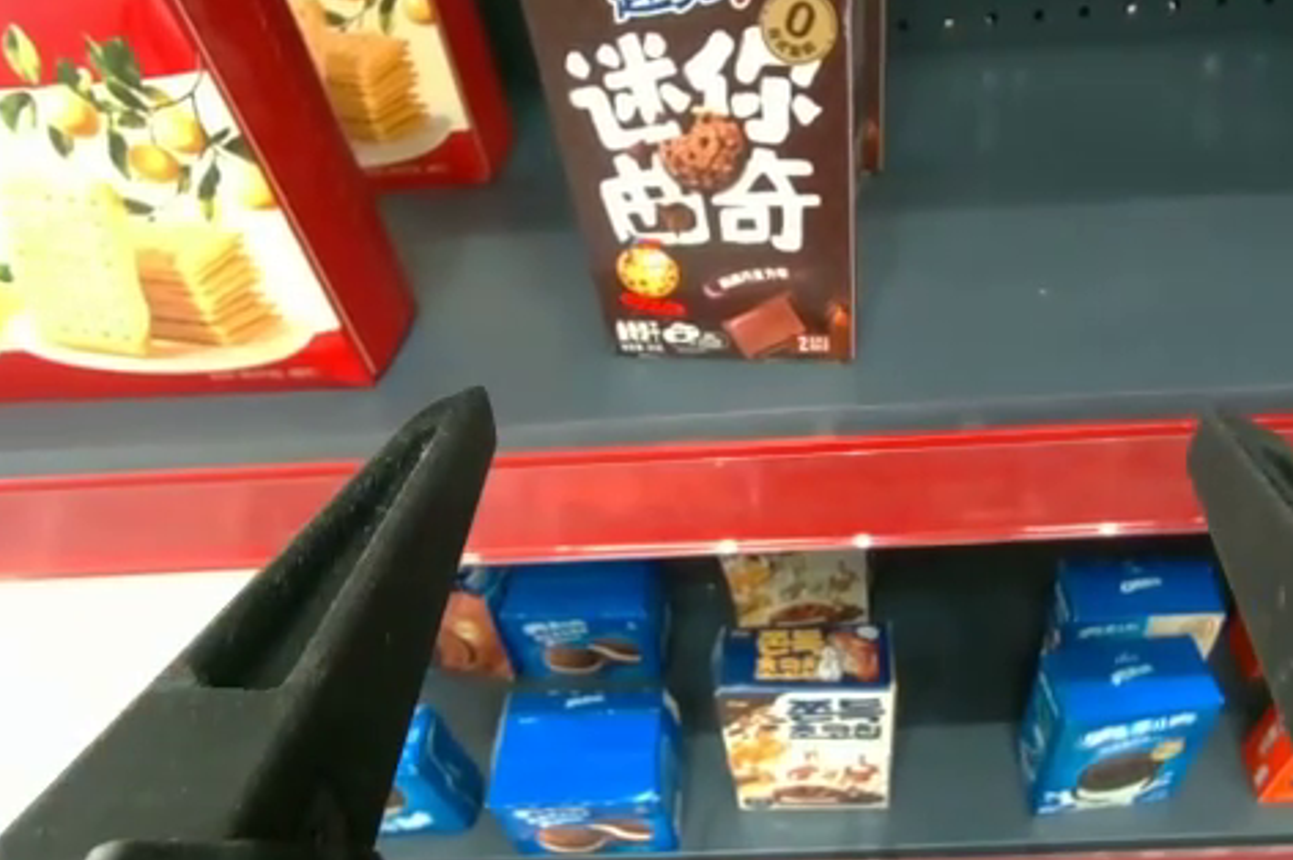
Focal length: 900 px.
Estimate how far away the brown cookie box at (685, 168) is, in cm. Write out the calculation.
True size ≈ 8.6 cm
Opposite edges: (565, 168), (858, 168)
Size in pixels = 858 - 565 = 293 px
Distance from the camera = focal length × true size / size in pixels = 900 × 8.6 / 293 = 26.4 cm
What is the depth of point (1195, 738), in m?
0.526
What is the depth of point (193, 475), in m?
0.296
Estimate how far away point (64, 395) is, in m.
0.313
